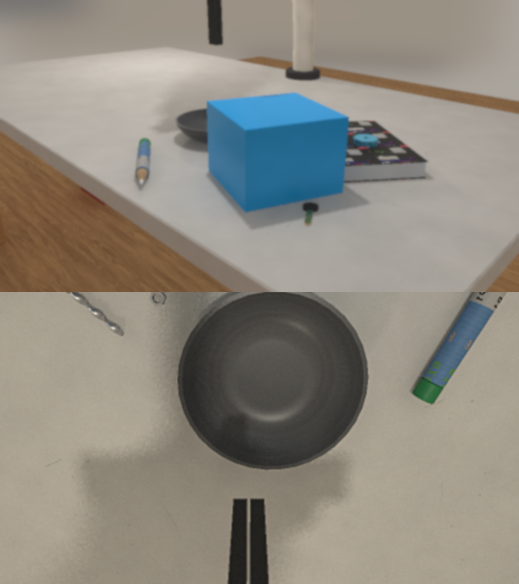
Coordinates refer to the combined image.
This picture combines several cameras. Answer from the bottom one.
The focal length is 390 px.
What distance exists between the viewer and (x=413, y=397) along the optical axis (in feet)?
0.969

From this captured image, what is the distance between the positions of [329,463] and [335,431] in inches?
1.92

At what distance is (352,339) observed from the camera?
0.805 feet

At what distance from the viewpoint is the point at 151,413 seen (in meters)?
0.297

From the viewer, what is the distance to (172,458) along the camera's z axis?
0.314 metres

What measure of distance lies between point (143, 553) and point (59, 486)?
95 mm

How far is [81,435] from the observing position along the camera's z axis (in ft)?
0.996

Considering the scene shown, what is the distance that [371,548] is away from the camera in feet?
1.170

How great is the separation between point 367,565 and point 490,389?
0.187m

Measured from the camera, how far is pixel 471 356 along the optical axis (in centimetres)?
28.3

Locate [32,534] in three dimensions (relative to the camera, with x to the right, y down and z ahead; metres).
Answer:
(-0.201, 0.084, 0.343)

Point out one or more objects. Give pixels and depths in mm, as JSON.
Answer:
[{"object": "nut", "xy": [153, 298], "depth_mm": 257}, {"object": "bowl", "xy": [272, 378], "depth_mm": 283}, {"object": "marker", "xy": [477, 311], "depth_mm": 254}]

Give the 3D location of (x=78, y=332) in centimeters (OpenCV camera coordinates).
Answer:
(-12.8, -7.5, 27.0)

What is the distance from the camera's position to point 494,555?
1.192 ft
